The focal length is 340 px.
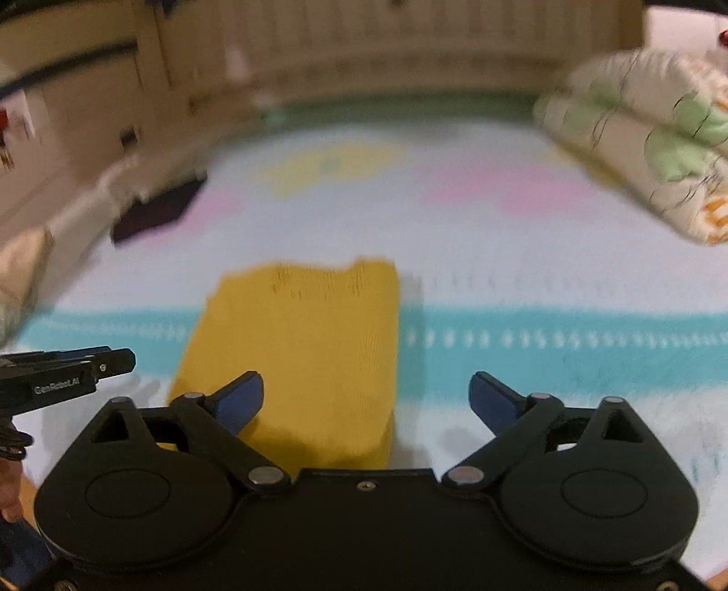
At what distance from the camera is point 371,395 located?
0.217 meters

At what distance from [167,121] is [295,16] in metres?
0.650

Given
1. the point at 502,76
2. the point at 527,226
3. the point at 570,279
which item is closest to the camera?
the point at 570,279

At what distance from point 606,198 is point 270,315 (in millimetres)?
540

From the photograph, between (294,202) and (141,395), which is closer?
(141,395)

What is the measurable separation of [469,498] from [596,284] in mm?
345

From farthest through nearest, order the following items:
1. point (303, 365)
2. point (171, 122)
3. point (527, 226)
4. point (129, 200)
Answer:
point (171, 122) > point (129, 200) > point (527, 226) > point (303, 365)

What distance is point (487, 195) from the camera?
484 mm

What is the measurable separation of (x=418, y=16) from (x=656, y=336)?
46.29 inches

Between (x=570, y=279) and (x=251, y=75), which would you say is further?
(x=251, y=75)

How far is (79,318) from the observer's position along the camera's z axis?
387 millimetres

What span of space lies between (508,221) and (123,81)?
1.371 meters

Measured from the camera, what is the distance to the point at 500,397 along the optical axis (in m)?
0.102

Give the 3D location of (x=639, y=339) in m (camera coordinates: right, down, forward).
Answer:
(0.252, 0.037, 0.243)

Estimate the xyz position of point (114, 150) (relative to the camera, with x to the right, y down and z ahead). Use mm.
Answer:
(-884, -525, 857)

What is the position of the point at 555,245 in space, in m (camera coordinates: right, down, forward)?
(0.229, -0.068, 0.369)

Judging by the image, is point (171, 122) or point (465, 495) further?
point (171, 122)

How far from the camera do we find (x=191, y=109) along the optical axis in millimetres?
1107

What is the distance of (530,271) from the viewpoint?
33.7 cm

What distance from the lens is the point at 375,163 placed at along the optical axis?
0.639 m

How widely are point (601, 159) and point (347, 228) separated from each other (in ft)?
1.658

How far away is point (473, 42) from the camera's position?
86.5cm

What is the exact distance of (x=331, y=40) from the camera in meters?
0.942
